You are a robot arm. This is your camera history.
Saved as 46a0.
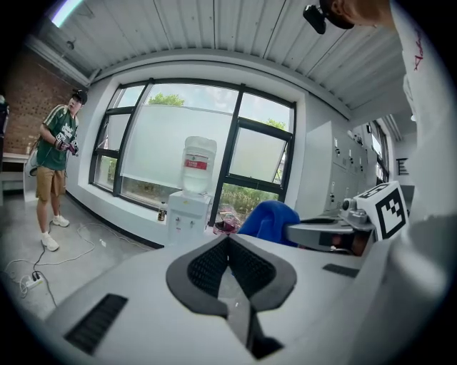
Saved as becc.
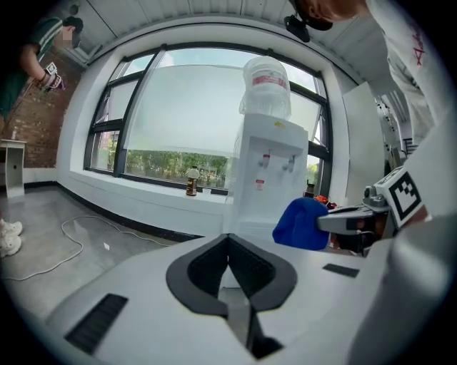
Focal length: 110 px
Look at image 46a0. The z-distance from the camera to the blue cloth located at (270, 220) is 6.2 inches.
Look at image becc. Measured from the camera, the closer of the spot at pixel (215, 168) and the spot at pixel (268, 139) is the spot at pixel (268, 139).
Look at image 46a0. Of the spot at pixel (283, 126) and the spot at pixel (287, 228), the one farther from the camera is the spot at pixel (283, 126).
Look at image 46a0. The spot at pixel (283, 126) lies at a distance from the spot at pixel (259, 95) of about 25.7 inches.
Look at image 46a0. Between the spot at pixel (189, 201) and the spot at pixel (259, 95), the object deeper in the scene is the spot at pixel (259, 95).
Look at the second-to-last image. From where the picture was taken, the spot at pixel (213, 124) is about 57.3 inches away.
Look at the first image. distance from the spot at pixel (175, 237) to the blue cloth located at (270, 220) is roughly 34.9 inches
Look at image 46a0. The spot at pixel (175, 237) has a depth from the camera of 30.6 inches.
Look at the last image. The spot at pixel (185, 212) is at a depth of 29.7 inches.
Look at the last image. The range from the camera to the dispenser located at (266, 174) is 16.8 inches.
